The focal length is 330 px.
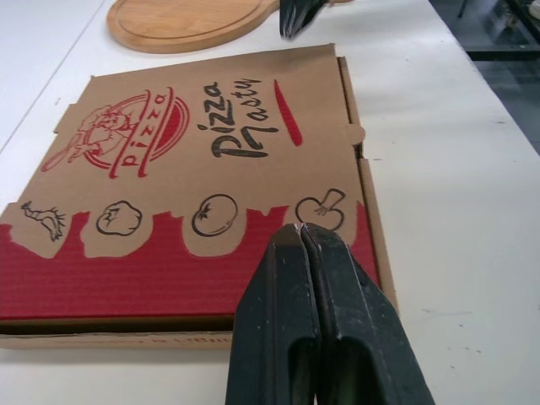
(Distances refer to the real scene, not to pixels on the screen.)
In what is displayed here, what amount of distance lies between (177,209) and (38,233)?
0.07 metres

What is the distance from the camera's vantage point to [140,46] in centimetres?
37.0

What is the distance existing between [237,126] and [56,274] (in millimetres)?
108

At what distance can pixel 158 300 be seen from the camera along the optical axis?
4.86 inches

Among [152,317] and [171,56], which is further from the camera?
[171,56]

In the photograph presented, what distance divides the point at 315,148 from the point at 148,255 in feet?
0.29

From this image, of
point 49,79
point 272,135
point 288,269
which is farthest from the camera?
point 49,79

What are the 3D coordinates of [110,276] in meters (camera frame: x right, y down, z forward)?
(-0.065, 0.029, 0.133)

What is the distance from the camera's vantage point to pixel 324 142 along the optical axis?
0.16m

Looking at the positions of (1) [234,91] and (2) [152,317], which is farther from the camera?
(1) [234,91]

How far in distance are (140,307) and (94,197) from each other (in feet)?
0.22

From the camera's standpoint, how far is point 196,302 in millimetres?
120

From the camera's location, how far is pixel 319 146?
0.517 feet

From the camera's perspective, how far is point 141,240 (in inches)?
5.56

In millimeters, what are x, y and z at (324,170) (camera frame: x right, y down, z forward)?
(23, -14, 147)

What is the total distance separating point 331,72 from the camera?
0.20m

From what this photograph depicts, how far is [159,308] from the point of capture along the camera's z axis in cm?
12.2

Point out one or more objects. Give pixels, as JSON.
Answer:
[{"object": "red band", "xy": [169, 269]}]
